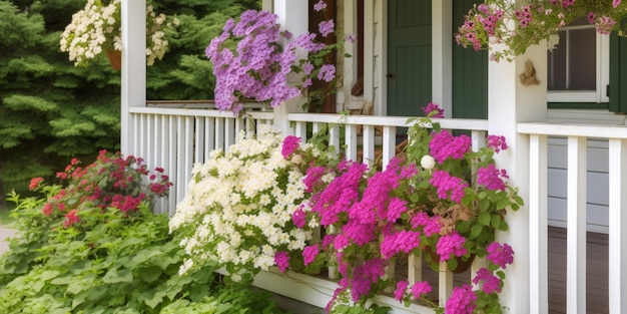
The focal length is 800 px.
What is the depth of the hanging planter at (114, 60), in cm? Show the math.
Edges: (116, 50), (116, 70)
Physical size ≈ 18.3 cm
Apparent size = 70 - 50 = 20 px
Depth = focal length * physical size / apparent size = 800 * 18.3 / 20 = 732.0 cm
